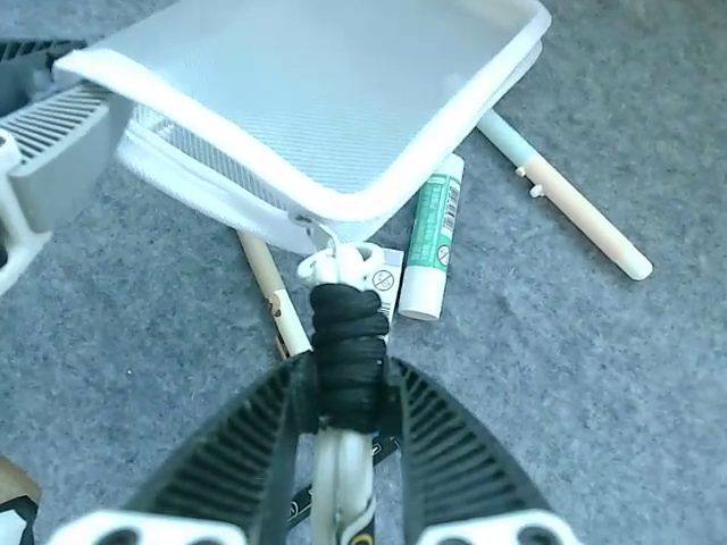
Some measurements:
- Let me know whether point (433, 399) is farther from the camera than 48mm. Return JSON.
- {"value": true}
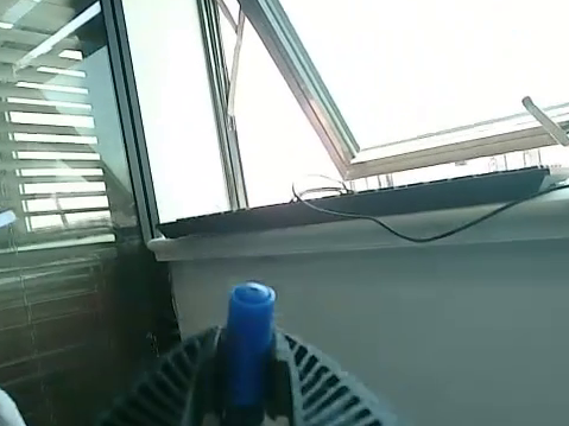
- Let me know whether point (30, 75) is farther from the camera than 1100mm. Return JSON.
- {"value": false}
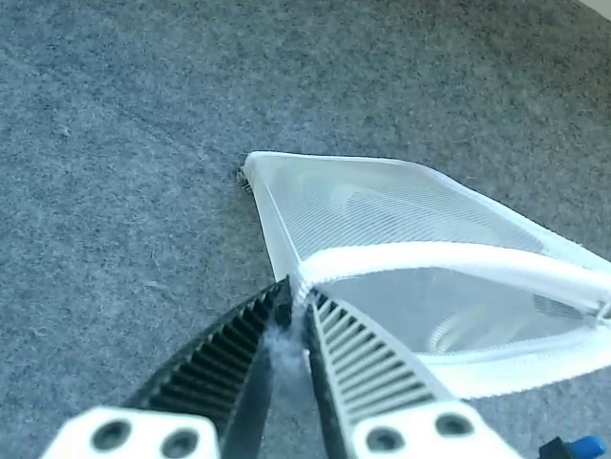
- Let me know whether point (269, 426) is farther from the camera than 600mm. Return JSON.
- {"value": false}
